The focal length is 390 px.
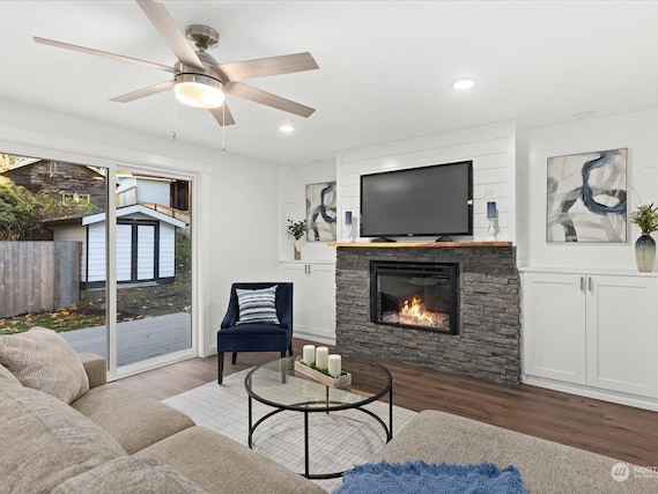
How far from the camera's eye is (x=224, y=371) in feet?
12.7

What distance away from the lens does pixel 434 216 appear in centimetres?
389

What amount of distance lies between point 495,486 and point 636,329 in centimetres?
262

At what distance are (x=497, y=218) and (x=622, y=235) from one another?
0.99m

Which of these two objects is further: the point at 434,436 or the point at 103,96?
the point at 103,96

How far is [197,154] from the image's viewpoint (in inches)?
171

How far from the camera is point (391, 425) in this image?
2438 millimetres

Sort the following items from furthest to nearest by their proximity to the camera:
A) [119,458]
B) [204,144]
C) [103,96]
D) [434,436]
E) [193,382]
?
[204,144] → [193,382] → [103,96] → [434,436] → [119,458]

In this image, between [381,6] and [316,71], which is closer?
[381,6]

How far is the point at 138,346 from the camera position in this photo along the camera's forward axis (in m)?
4.04

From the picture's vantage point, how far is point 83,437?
36.4 inches

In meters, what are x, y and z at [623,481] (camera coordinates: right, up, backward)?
(1.00, -0.80, -1.30)

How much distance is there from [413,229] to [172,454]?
3069mm

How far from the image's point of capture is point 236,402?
3.14 meters

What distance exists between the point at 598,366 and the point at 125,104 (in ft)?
14.3

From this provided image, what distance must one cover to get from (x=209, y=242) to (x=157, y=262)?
1.95 ft

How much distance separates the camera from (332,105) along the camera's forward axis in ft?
10.1

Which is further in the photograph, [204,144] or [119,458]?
[204,144]

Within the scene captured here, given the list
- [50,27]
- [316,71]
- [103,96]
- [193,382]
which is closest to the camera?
[50,27]

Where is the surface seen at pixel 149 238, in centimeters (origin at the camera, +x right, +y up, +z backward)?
(-190, 9, -411)

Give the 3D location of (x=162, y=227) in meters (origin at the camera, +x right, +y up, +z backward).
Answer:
(-1.82, 0.21, -4.24)

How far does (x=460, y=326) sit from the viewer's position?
12.2 feet

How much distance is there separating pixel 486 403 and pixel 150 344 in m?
3.35
